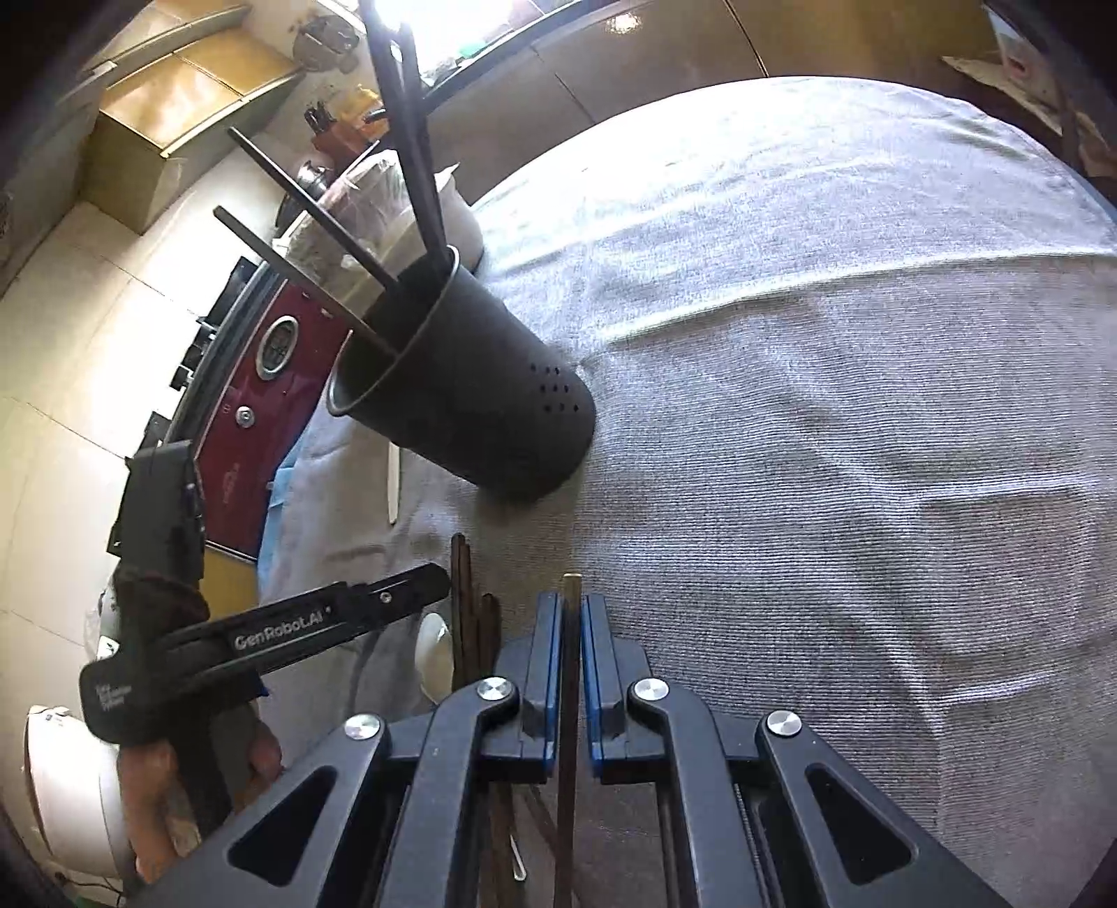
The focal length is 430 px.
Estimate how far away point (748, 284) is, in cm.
18.2
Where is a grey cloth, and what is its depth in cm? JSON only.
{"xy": [831, 307], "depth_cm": 15.2}
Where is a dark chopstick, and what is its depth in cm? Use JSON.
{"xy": [347, 241], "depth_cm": 15.3}
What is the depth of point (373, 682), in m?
0.232
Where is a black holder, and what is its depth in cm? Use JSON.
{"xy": [475, 395], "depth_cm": 15.1}
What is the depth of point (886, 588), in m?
0.109
